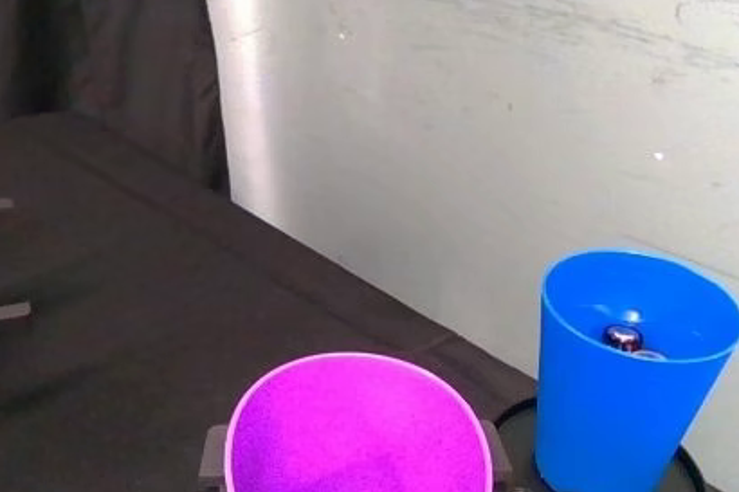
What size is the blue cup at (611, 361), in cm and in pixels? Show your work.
Real size: about 9.4 cm
Edges: (545, 480), (669, 260)
Apparent size = sqrt((669 - 545)^2 + (480 - 260)^2) = 253 px
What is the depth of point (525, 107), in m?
0.731
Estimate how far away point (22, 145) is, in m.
0.785
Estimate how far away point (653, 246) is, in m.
0.679
